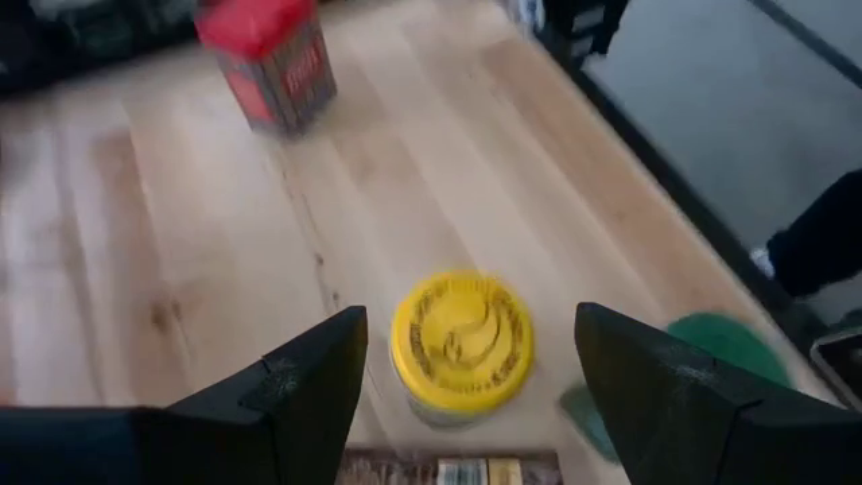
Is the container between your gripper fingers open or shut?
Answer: It is shut, with its lid on.
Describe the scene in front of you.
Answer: You are looking down at a light wooden tabletop, with your two black gripper fingers on either side of a jar with a yellow lid. A red and dark container stands farther back on the table, and a green object is on the right, partly hidden by a finger. Part of a dark box or packet shows at the bottom edge, and a grey floor is visible beyond the table.
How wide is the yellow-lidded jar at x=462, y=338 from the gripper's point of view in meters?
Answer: 0.050 metres
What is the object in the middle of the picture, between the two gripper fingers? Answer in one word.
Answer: Jar
